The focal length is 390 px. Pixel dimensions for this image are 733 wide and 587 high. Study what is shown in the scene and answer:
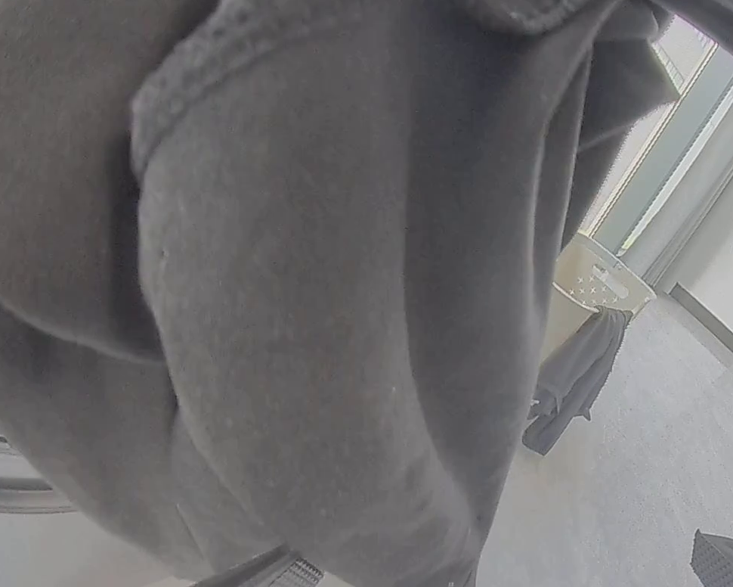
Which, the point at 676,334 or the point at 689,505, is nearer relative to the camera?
the point at 689,505

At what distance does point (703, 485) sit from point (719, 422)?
17.89 inches

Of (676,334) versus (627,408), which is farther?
(676,334)

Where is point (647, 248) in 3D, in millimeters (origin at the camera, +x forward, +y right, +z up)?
(1671, 1412, 276)

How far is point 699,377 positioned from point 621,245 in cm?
78.3

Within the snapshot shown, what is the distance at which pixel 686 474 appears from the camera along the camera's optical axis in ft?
2.460

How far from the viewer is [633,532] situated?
0.584 m

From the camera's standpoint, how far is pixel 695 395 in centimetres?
108.3

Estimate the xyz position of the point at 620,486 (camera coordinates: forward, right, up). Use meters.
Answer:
(0.684, 0.548, -0.435)

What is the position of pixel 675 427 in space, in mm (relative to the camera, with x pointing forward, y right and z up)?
(904, 931, -408)

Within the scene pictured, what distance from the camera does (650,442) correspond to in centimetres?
82.5

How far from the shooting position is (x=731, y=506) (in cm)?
67.0

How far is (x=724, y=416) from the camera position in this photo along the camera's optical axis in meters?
1.020

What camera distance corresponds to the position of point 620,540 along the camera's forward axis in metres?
0.568

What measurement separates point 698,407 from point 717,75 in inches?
57.32

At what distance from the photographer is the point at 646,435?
846 mm

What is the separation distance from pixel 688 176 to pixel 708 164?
11.6 centimetres

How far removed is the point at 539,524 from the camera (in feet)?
1.918

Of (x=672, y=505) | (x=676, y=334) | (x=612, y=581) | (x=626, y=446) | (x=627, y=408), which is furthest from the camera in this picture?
(x=676, y=334)

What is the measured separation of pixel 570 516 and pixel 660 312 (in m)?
1.506

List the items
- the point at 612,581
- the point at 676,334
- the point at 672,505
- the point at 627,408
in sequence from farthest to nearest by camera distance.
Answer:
the point at 676,334 → the point at 627,408 → the point at 672,505 → the point at 612,581

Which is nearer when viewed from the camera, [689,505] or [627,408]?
[689,505]

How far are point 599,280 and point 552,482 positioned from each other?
1.618 ft
